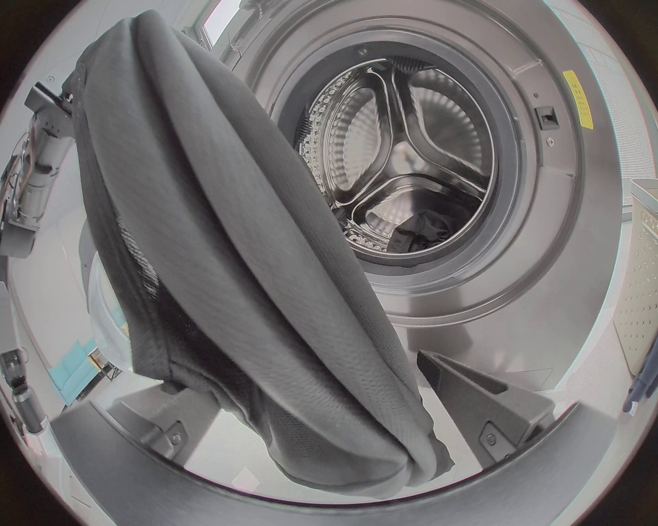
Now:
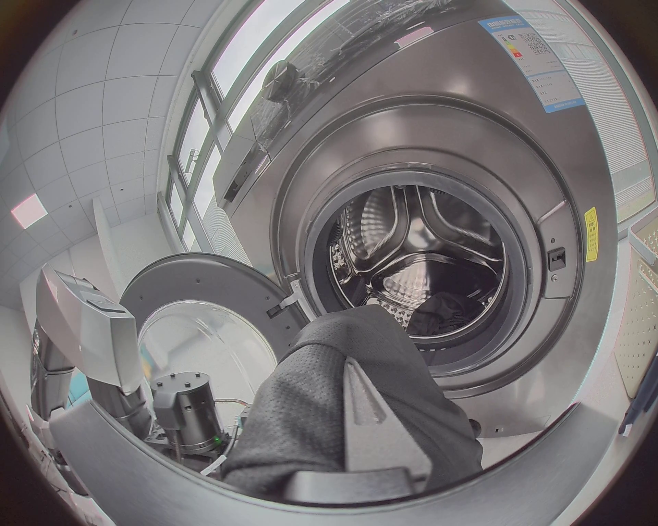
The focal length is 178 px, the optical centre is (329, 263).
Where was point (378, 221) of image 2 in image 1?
[361, 143]
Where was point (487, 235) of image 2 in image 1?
[478, 165]
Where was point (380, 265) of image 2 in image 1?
[361, 196]
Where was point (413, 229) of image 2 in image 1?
[396, 150]
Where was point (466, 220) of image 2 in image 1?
[454, 145]
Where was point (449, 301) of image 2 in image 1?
[434, 221]
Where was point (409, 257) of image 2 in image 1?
[391, 183]
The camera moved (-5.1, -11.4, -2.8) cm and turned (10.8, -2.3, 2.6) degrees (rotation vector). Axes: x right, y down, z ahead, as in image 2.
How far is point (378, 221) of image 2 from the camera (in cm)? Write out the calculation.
In image 1: (361, 143)
Lens distortion: too large to triangulate
Depth ≈ 49.8 cm
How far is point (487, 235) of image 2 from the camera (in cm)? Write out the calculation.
In image 1: (478, 165)
Lens distortion: too large to triangulate
Depth ≈ 35.3 cm
